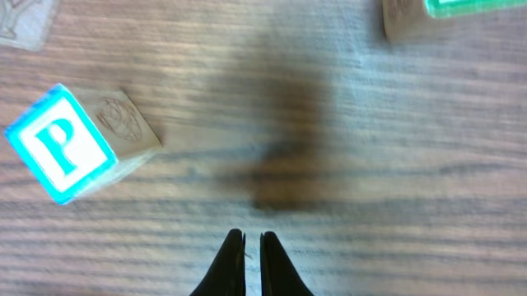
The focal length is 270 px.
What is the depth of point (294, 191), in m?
0.110
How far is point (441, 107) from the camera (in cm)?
9.8
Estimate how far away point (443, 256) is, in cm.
10.6
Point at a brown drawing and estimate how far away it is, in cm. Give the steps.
Position in the image: (116, 112)
Edges: (97, 110), (140, 127)
Apparent size = sqrt((140 - 97)^2 + (127 - 110)^2) = 46 px
Actual size: about 1.8 cm
Distance from the camera = focal length * actual size / apparent size = 270 * 1.8 / 46 = 10.6 cm
